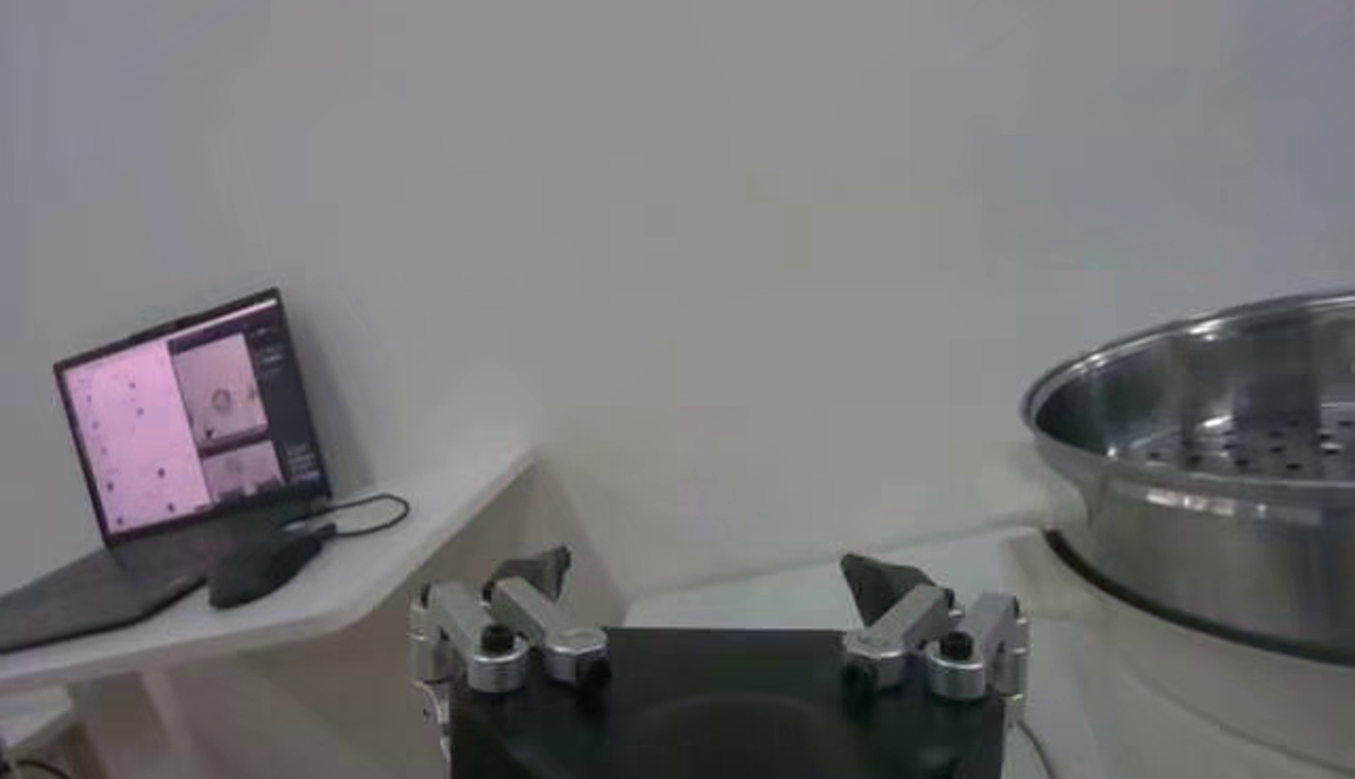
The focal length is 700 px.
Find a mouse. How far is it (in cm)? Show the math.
Pixel: (265, 562)
Edge pixels: (210, 591), (333, 530)
Apparent span = √((333 - 210)² + (591 - 530)²) = 137 px
True span ≈ 11.7 cm
Distance from the camera = focal length × true span / apparent span = 700 × 11.7 / 137 = 59.8 cm
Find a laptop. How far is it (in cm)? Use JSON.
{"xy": [185, 399], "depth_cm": 84.9}
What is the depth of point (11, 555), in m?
1.00
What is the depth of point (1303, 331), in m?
0.44
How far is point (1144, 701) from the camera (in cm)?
34.9
